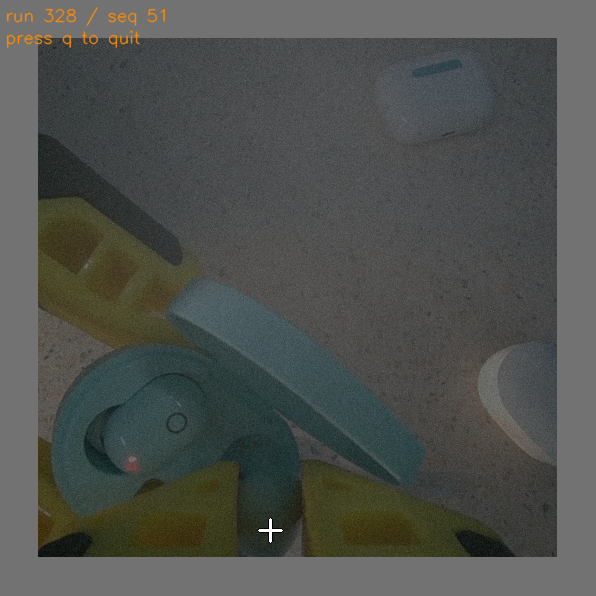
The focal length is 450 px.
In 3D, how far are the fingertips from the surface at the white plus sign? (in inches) 0.5 in
